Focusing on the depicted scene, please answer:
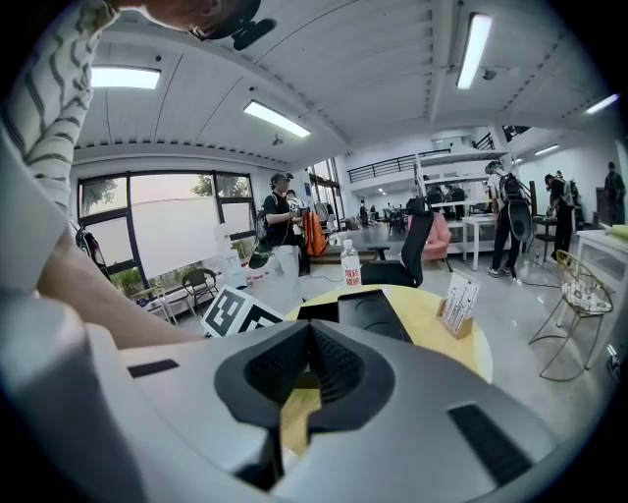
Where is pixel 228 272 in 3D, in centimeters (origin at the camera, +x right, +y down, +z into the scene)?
(-146.0, 39.4, 234.3)

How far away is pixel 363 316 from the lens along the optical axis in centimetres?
33.7

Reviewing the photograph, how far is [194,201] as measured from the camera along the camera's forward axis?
2474 mm

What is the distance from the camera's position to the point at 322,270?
2.993 m

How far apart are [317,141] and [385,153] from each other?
13.157 feet

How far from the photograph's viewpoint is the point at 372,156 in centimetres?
542.6

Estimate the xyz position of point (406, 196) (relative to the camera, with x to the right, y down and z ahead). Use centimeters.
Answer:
(407.0, -229.1, 561.8)

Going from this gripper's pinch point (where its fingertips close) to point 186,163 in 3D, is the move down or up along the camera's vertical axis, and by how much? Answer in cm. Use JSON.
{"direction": "up", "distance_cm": 168.1}

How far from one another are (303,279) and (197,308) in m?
1.992

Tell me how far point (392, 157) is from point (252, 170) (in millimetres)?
5595

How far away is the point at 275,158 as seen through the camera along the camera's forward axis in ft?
11.385

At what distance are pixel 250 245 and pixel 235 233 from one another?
0.504 m

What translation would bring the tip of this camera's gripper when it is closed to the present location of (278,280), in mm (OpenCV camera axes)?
(-699, 573, 2838)

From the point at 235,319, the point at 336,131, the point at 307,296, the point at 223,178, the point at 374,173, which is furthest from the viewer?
the point at 374,173

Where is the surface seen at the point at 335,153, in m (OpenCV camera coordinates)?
(0.558, -2.412, 3.330)

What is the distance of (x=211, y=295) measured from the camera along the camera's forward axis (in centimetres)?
237.8

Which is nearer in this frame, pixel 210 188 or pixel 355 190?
pixel 210 188

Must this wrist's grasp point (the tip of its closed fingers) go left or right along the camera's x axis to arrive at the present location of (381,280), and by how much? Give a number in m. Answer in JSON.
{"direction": "right", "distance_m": 0.599}

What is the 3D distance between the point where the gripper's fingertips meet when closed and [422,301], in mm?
501

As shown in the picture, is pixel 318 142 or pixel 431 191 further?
pixel 318 142

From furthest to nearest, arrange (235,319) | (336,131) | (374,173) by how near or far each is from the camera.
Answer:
(374,173) → (336,131) → (235,319)

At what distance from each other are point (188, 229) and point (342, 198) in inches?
216.33

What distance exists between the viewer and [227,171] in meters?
2.884

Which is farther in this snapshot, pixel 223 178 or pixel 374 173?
pixel 374 173

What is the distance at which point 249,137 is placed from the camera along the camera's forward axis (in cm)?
230.6

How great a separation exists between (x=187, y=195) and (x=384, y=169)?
6718mm

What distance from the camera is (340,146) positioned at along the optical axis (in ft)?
10.440
